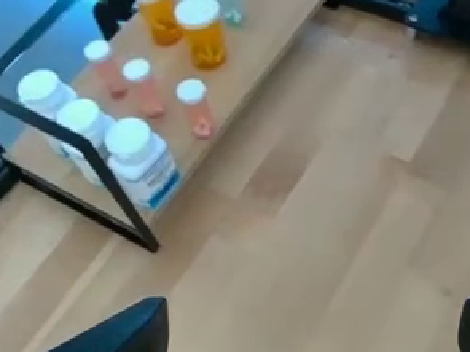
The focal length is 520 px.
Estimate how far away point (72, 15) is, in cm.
202.5
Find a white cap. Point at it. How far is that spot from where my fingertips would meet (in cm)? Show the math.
Where the fingertips would meet: at (313, 331), depth ~ 11.0 cm
White cap: at (199, 5), depth ~ 52.8 cm
Forward = object depth - fingertip depth = 52.8 - 11.0 = 41.8 cm
Right of the fingertips ~ -7.8 cm
Down from the fingertips ~ -26.2 cm
Straight-line distance = sqrt(forward**2 + right**2 + down**2) = sqrt(41.8**2 + (-7.8)**2 + (-26.2)**2) = 49.9 cm
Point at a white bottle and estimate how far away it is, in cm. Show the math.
Position in the image: (142, 164)
Edge pixels: (116, 122), (166, 200)
Size in pixels = sqrt((166 - 116)**2 + (200 - 122)**2) = 93 px
Physical size ~ 8.8 cm
Distance = focal length * physical size / size in pixels = 520 * 8.8 / 93 = 49.2 cm
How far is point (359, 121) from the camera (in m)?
0.58
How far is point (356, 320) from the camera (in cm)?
47.5
